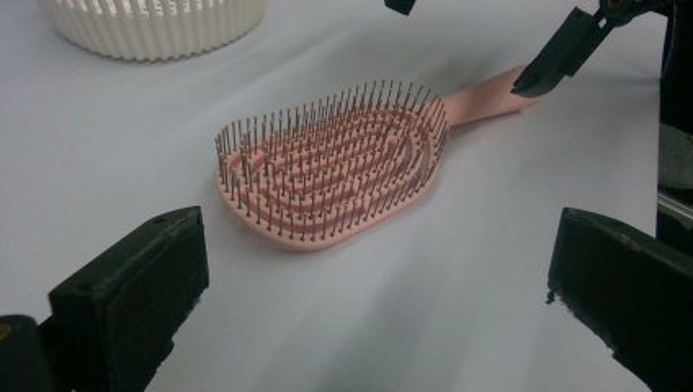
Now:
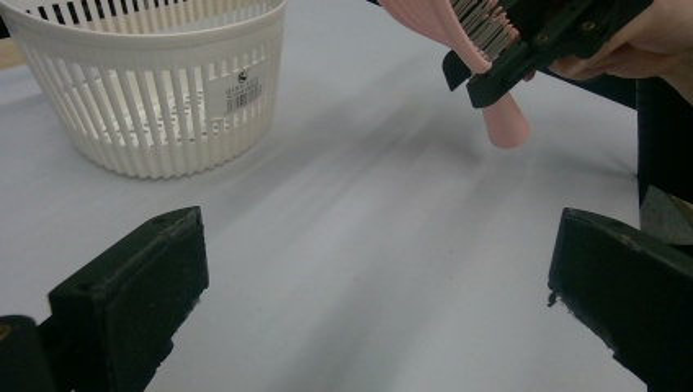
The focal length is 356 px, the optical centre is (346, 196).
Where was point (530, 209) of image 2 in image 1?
[543, 103]
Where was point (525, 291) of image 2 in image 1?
[534, 172]
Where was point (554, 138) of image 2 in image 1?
hidden
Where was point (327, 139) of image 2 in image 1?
[330, 33]
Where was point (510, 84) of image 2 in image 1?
moved
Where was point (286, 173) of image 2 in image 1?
[287, 60]
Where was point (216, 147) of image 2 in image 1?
[212, 23]
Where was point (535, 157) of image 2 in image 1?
hidden
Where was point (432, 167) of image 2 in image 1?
[440, 62]
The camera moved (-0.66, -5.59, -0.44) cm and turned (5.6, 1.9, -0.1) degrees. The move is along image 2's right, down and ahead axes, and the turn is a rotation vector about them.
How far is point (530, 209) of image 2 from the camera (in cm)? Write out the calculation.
Match in image 1: (543, 103)
Lens distortion: small
Without the rotation = (543, 103) rotated by (-5.6, -1.9, 0.1) degrees = (524, 141)
Disparity in y = 141 - 209 = -68 px
Pixels from centre = 141 - 196 = -55 px
Depth = (focal length * move down - pixels from centre * move ahead) / disparity = (356 * (-5.59) - (-55) * (-0.44)) / (-68) = (-1990.04 - 24.2) / (-68) = -2014.24 / (-68) = 29.6 cm
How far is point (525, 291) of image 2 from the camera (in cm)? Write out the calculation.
Match in image 1: (534, 172)
Lens distortion: small
Without the rotation = (534, 172) rotated by (-5.6, -1.9, 0.1) degrees = (519, 207)
Disparity in y = 207 - 291 = -84 px
Pixels from centre = 207 - 196 = 11 px
Depth = (focal length * move down - pixels from centre * move ahead) / disparity = (356 * (-5.59) - 11 * (-0.44)) / (-84) = (-1990.04 - (-4.84)) / (-84) = -1985.2 / (-84) = 23.6 cm
